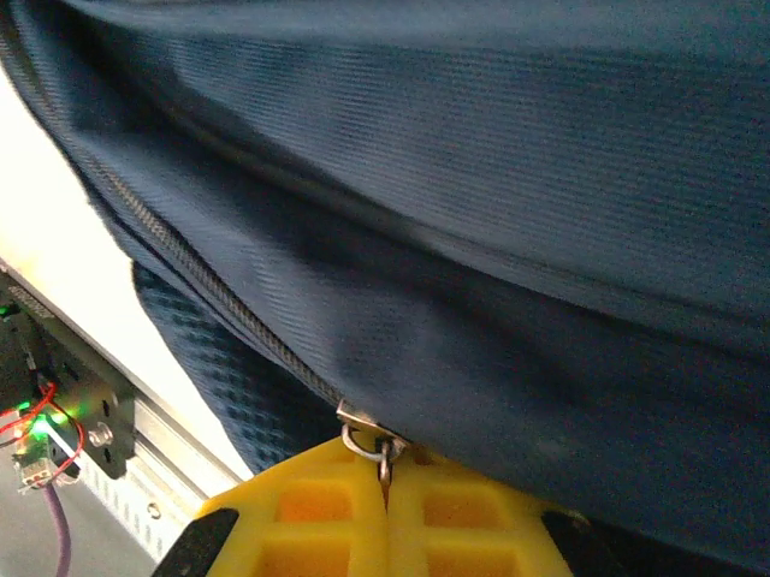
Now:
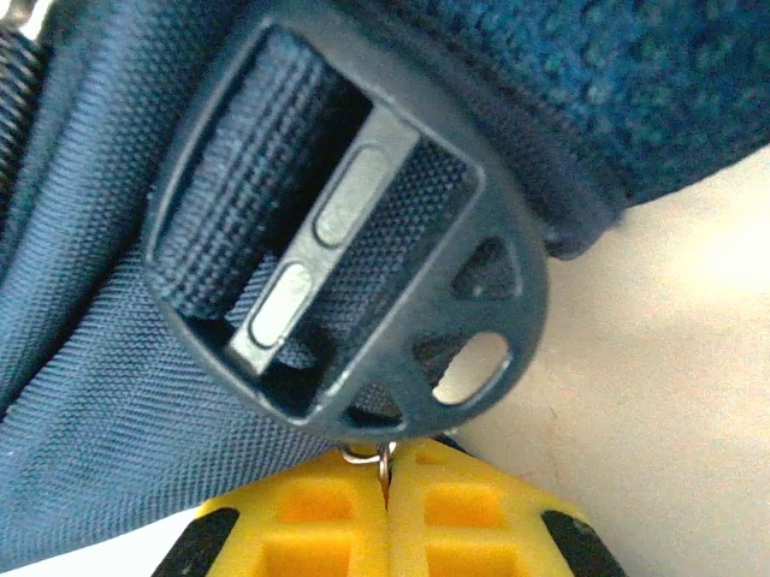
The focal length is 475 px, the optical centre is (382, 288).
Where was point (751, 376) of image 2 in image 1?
out of view
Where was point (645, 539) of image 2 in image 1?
out of view
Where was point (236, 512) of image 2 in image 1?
on the gripper
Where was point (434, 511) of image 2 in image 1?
moved
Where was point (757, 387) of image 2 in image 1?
out of view
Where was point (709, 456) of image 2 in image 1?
out of view
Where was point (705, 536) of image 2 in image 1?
out of view
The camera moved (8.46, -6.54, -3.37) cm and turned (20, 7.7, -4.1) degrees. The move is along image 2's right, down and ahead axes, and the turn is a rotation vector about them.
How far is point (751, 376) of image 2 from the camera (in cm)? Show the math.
In image 1: out of view, so can't triangulate
Estimated depth ≈ 8.5 cm
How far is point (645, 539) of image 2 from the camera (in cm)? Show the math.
In image 1: out of view, so can't triangulate
Estimated depth ≈ 9.0 cm
